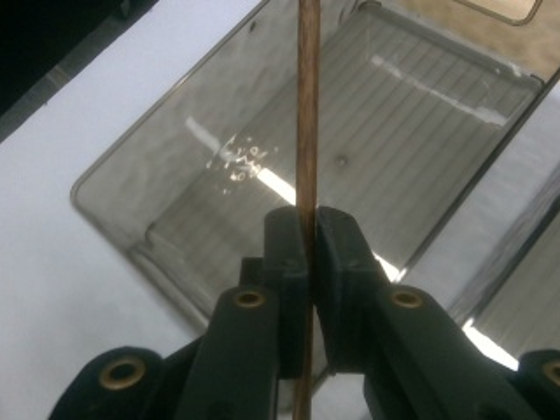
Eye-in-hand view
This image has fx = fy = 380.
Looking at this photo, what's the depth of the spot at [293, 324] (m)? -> Approximately 0.071 m.
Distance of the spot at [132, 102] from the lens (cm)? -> Approximately 30.5 cm.
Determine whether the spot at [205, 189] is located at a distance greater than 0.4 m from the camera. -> No.
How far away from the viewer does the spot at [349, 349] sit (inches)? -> Approximately 2.8 in.
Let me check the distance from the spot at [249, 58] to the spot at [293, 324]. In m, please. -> Approximately 0.208 m.
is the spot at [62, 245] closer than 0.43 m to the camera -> Yes.
